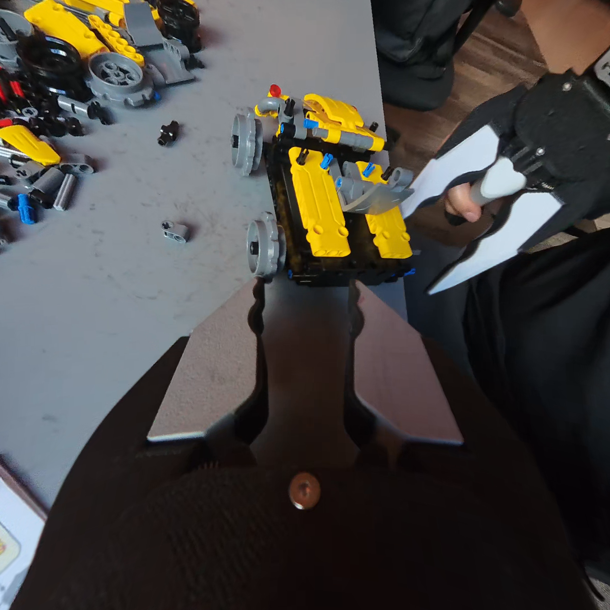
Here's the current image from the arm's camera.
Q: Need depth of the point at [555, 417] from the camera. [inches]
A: Depth: 8.7 inches.
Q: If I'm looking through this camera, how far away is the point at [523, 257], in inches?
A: 11.7 inches from the camera.
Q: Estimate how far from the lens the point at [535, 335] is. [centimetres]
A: I'd estimate 24.1 centimetres.
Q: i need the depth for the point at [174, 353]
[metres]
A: Somewhere near 0.086 metres.
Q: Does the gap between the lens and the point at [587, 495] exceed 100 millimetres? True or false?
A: true
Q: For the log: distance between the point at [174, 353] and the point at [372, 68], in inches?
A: Close to 14.4 inches.
